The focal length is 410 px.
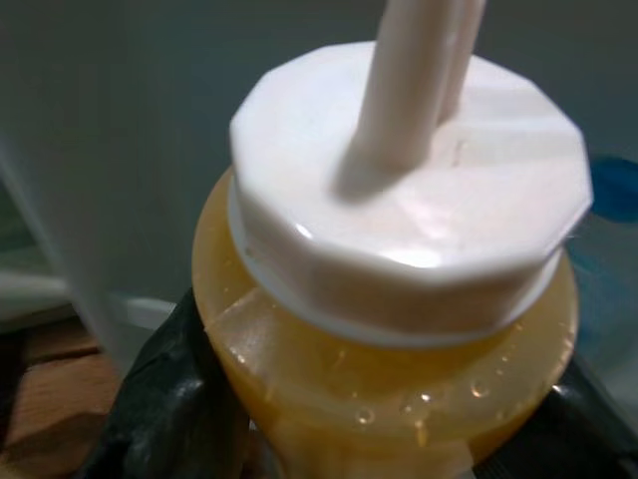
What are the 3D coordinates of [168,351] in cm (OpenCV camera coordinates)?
(-2.3, 1.7, 6.0)

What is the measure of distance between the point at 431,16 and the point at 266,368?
0.049 metres

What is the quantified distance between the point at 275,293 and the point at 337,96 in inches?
1.20

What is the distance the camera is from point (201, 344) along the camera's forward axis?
61mm

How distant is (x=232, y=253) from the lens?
60 mm

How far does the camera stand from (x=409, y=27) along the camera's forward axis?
46 mm

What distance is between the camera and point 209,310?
0.060m

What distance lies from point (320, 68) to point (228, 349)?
1.76 inches

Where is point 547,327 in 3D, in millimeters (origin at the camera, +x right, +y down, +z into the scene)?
(35, 13, 60)

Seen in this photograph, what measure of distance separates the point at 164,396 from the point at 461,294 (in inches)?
1.74

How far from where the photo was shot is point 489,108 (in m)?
0.060

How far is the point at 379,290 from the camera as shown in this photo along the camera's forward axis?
5.2 centimetres

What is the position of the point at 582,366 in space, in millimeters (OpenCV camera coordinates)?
(41, 20, 61)

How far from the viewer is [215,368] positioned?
0.199 ft

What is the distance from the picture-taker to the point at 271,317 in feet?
0.188

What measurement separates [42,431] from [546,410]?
0.447m

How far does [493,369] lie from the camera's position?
5.7 centimetres
